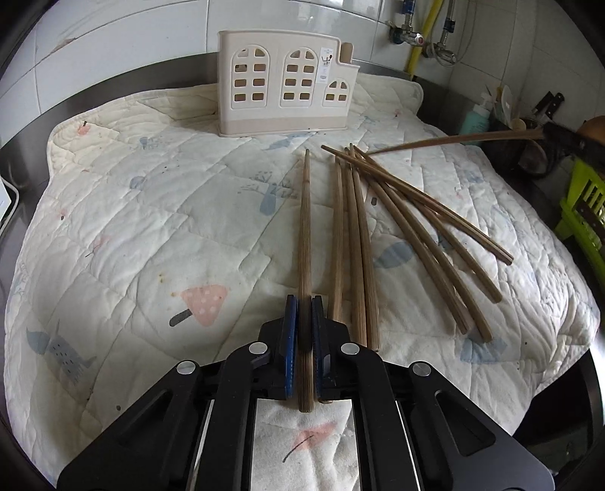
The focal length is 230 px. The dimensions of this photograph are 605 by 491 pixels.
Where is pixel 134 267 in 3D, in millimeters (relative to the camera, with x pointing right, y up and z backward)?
(-115, -16, -127)

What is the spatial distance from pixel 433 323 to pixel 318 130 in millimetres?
286

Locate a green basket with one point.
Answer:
(584,212)

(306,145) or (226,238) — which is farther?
(306,145)

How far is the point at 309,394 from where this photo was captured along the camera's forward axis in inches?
3.67

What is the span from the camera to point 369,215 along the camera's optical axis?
0.19m

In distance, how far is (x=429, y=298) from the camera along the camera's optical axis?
5.47 inches

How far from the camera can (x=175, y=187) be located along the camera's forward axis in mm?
187

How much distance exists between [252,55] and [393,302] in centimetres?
28.3

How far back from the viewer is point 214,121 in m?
0.30

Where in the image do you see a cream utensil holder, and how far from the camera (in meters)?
(284, 82), 0.236 meters

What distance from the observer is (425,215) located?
7.83 inches

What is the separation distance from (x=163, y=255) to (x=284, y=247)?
0.08 m

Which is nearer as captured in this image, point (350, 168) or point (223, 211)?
point (223, 211)

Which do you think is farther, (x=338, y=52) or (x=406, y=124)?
(x=406, y=124)

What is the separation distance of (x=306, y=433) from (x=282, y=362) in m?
0.05

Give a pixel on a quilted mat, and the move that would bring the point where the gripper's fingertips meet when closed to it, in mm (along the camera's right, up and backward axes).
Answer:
[151, 226], offset (-119, 49, -22)

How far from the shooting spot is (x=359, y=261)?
14.9 centimetres

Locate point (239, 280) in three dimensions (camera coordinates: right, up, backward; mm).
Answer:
(-39, -22, -134)

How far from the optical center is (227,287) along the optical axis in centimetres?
13.0
